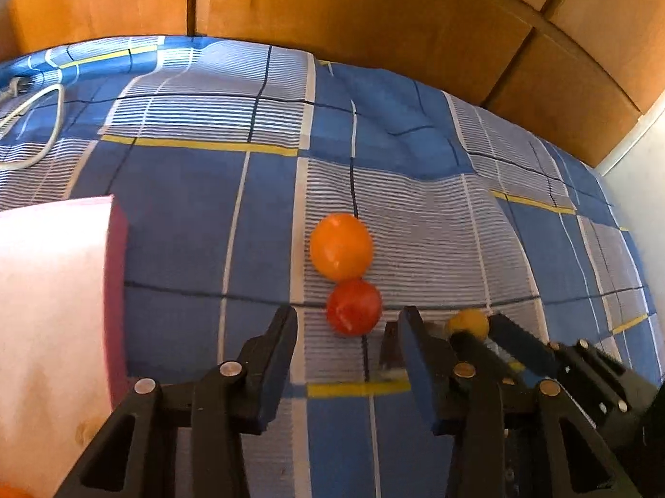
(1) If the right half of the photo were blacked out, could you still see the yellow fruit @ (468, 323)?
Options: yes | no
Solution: no
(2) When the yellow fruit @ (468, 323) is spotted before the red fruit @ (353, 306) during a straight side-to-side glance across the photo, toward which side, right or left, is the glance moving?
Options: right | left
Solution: left
